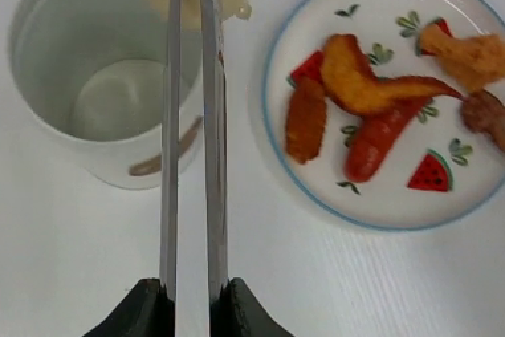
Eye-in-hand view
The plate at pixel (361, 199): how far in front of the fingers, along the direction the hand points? about 19.2 centimetres
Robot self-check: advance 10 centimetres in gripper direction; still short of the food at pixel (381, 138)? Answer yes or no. yes
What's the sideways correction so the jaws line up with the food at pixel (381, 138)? right by 13.7 centimetres
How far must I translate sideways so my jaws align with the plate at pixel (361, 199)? right by 13.0 centimetres
